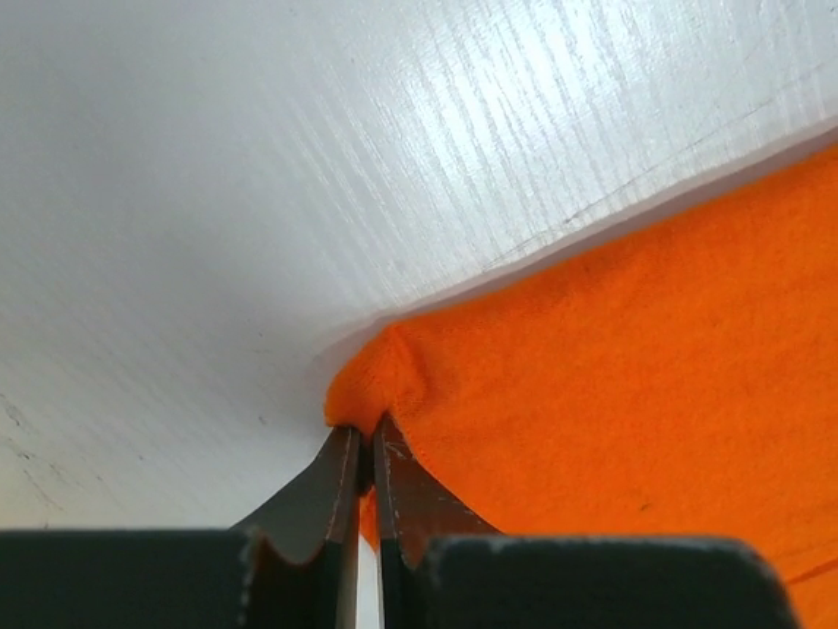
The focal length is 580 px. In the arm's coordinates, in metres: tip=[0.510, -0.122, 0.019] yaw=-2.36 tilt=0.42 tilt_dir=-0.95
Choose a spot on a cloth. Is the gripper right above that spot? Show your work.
Cloth: at (378, 383)
Going straight down, the gripper lands at: (368, 426)
Offset right in the picture ≈ 0.002 m
Offset up in the picture ≈ 0.016 m
Picture right, in the arm's axes = (cos(yaw), sin(yaw)) = (cos(-2.36), sin(-2.36)) = (-0.710, -0.704)
Picture up, in the arm's axes = (-sin(yaw), cos(yaw)) = (0.704, -0.710)
Move = offset right * picture right + offset up * picture up = 0.002 * (-0.710, -0.704) + 0.016 * (0.704, -0.710) = (0.010, -0.013) m
New position = tip + move = (0.510, -0.122) + (0.010, -0.013) = (0.520, -0.135) m
Length of the move = sqrt(0.010^2 + (-0.013)^2) = 0.016 m
Lined up (within 0.02 m)? 0.016 < 0.02, so yes
